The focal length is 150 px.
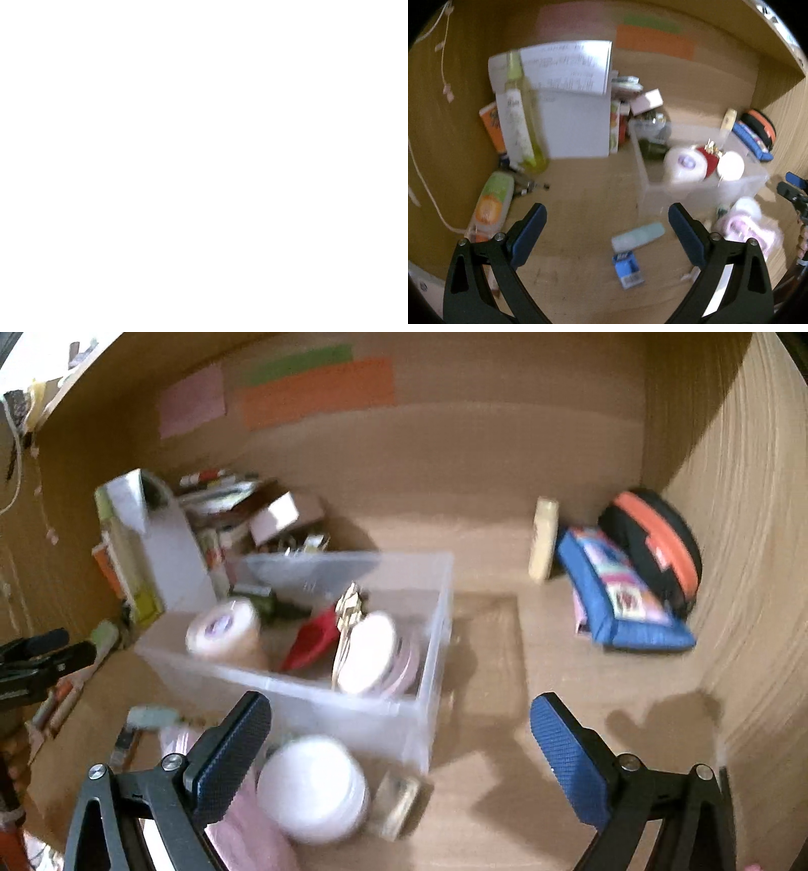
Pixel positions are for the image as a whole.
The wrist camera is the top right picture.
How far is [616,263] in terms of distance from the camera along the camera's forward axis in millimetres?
150

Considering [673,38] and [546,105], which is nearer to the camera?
[546,105]

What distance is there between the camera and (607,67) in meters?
0.16

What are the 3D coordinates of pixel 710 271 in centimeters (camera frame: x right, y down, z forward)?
(4.4, 4.8, 4.2)

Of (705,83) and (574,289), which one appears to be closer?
(574,289)

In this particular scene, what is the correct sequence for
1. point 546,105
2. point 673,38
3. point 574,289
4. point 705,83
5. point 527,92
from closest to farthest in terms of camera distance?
point 574,289
point 527,92
point 546,105
point 673,38
point 705,83

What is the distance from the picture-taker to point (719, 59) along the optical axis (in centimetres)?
27.9

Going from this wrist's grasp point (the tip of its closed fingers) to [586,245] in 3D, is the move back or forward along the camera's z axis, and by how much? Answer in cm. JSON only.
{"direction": "forward", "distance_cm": 4.4}

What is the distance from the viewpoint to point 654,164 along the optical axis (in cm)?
29.5

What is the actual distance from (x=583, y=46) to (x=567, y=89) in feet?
0.21

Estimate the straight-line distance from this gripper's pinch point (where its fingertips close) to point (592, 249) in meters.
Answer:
0.09

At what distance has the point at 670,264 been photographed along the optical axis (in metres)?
0.15

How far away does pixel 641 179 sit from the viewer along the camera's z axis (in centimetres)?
17.0

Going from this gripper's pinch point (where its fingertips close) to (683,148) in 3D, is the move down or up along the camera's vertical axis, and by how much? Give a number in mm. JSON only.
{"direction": "up", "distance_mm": 55}

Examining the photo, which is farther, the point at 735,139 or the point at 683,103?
the point at 683,103

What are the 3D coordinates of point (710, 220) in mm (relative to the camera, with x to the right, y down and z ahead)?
(165, 95, 194)

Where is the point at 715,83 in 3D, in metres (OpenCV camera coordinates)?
(0.320, -0.232, 0.332)

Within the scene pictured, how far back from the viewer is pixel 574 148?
0.970 ft

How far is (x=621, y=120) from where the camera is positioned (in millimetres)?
289

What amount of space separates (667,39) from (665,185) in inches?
13.60

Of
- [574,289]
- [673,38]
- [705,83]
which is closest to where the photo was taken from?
[574,289]

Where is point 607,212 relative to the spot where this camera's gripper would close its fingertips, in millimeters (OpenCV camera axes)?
(0, 40, 84)

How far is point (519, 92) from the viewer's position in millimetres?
176

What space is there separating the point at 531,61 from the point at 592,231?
0.25m

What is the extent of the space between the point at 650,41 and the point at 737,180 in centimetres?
33.9

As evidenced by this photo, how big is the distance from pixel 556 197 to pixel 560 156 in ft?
0.33

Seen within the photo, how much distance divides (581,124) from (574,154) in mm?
69
